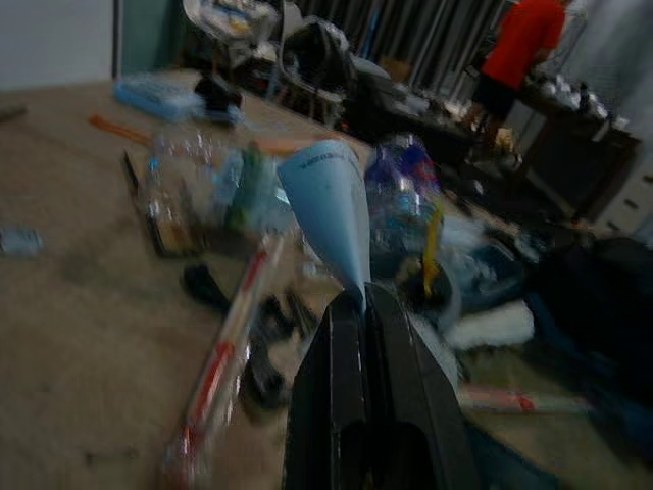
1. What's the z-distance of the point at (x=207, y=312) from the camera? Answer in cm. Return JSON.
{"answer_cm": 24.8}
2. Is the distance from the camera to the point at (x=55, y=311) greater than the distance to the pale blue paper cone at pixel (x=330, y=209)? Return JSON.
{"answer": true}
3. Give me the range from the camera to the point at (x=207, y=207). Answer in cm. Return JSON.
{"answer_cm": 26.3}
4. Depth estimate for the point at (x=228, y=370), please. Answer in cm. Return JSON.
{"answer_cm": 20.6}
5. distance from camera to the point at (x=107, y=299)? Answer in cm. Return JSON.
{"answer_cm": 23.2}
